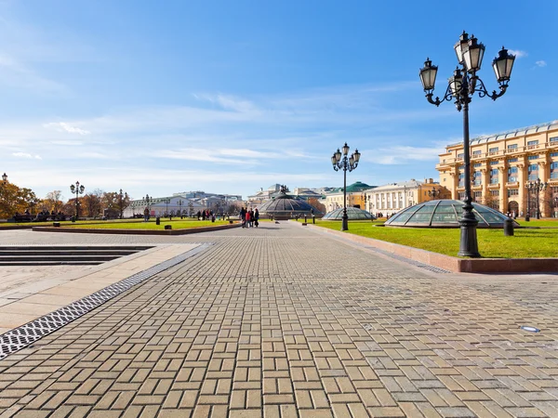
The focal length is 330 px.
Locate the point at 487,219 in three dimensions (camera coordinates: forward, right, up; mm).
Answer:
(21672, 13559, -695)

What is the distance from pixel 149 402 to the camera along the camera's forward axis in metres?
2.51

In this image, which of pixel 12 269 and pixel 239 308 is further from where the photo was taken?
pixel 12 269

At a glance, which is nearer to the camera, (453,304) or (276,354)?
(276,354)

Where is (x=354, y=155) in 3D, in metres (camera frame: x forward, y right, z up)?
(22.64, 5.14, 3.63)

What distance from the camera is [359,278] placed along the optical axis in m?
7.30

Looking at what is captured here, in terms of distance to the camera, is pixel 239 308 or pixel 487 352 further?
pixel 239 308

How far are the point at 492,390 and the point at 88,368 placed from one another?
3.47 metres

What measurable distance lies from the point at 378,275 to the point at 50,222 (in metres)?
38.6

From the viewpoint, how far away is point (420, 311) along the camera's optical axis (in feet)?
15.7

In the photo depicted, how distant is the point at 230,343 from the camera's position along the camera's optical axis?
3.63 meters

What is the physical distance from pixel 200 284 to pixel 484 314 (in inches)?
189

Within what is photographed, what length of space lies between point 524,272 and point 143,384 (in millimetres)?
8360

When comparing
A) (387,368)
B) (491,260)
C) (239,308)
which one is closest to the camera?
(387,368)

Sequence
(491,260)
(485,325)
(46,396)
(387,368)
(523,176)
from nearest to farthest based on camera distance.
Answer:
(46,396) < (387,368) < (485,325) < (491,260) < (523,176)

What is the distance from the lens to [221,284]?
21.5 ft

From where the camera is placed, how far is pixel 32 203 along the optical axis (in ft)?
185

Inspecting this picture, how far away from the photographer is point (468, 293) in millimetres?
5836

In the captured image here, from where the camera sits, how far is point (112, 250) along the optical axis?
41.4 ft

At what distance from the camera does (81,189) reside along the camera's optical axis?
47531 mm

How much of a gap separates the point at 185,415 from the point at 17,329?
9.83ft

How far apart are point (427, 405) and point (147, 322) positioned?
131 inches

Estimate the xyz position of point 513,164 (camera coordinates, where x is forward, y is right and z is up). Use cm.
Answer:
(7556, 5317, 1000)
